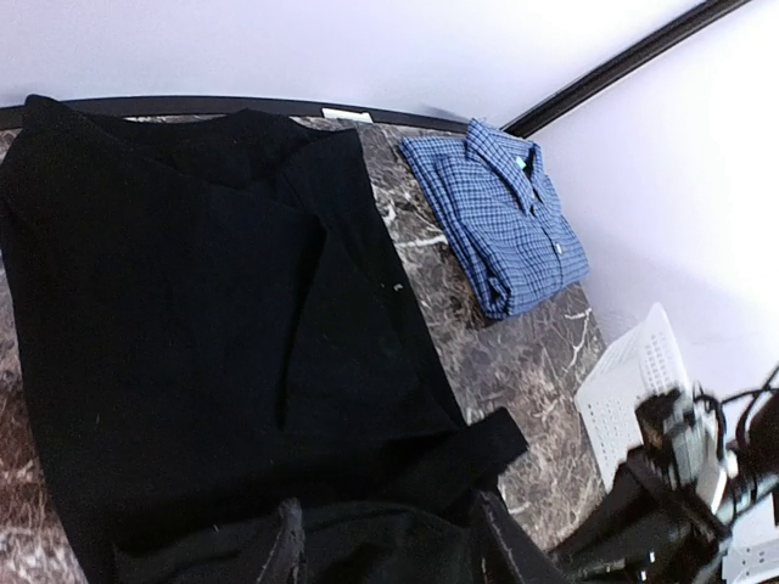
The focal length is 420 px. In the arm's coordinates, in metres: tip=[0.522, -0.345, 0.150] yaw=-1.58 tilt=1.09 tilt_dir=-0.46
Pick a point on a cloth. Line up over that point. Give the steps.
Cloth: at (488, 189)
Going straight down, the gripper lands at: (234, 503)
Offset right in the image ≈ 0.228 m
Offset up in the image ≈ 0.310 m
Image right, in the arm's axes = (cos(yaw), sin(yaw)) = (cos(-1.58), sin(-1.58)) = (-0.009, -1.000)
Image up, in the arm's axes = (-sin(yaw), cos(yaw)) = (1.000, -0.009)
Move = offset right · image right + offset up · image up = 0.228 · (-0.009, -1.000) + 0.310 · (1.000, -0.009) = (0.308, -0.231) m
Target = tip + move = (0.522, -0.345) + (0.308, -0.231) = (0.830, -0.576) m
Length of the move = √(0.308² + (-0.231)²) = 0.385 m
Lined up to begin with (within 0.02 m)? 0.385 ≥ 0.02, so no
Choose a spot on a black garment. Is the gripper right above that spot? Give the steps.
Black garment: at (228, 352)
Going straight down, the gripper lands at: (234, 503)
Offset right in the image ≈ -0.009 m
Offset up in the image ≈ 0.075 m
Image right, in the arm's axes = (cos(yaw), sin(yaw)) = (cos(-1.58), sin(-1.58)) = (-0.009, -1.000)
Image up, in the arm's axes = (-sin(yaw), cos(yaw)) = (1.000, -0.009)
Move = offset right · image right + offset up · image up = -0.009 · (-0.009, -1.000) + 0.075 · (1.000, -0.009) = (0.075, 0.008) m
Target = tip + move = (0.522, -0.345) + (0.075, 0.008) = (0.597, -0.337) m
Length of the move = √(0.075² + 0.008²) = 0.075 m
Lined up (within 0.02 m)? 0.075 ≥ 0.02, so no
